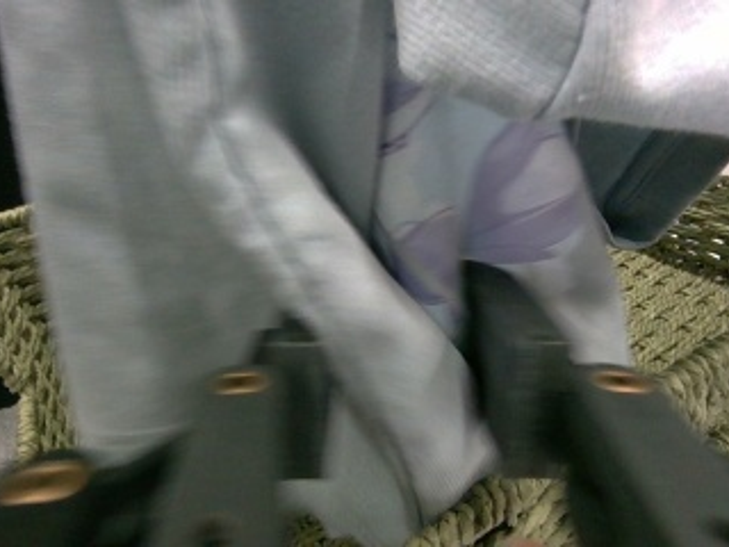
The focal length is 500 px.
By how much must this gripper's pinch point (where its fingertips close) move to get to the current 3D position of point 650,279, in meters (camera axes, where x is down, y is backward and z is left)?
(-0.005, -0.189, -0.166)

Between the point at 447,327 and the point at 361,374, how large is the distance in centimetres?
1.7

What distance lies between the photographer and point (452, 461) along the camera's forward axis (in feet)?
0.27

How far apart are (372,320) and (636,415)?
3.7 cm

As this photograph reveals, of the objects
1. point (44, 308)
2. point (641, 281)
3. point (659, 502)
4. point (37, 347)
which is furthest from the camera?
point (641, 281)

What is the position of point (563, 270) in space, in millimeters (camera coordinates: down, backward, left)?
(-1, -85, -34)

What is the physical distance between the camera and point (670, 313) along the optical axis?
27.5 cm

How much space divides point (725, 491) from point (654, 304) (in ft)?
0.87

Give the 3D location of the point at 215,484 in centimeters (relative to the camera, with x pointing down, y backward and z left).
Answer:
(2.3, -5.4, 1.6)

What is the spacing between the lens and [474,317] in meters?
0.08

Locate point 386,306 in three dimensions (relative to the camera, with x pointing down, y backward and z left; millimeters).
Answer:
(5, -76, -3)

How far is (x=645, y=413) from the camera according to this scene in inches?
2.50

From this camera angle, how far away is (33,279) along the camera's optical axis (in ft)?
0.85

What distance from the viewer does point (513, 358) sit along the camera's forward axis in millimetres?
74

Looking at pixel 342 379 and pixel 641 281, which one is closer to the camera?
pixel 342 379

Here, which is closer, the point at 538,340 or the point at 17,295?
the point at 538,340

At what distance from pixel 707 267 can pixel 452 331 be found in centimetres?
28.7

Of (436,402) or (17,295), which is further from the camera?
(17,295)

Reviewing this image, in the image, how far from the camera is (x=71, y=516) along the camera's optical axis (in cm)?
5.3

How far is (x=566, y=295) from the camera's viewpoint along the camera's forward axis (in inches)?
3.43

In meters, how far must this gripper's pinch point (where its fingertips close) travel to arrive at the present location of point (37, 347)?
0.21

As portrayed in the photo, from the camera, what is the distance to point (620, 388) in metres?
0.07

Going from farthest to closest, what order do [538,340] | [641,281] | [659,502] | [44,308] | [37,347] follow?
[641,281] → [44,308] → [37,347] → [538,340] → [659,502]

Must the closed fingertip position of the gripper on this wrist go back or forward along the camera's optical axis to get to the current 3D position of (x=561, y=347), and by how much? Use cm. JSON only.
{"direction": "back", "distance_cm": 3.9}

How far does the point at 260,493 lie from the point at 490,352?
0.141ft

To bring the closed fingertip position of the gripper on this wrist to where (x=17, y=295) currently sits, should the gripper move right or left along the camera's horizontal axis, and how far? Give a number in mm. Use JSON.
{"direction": "left", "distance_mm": 184}

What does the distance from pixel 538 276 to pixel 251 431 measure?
2.10 inches
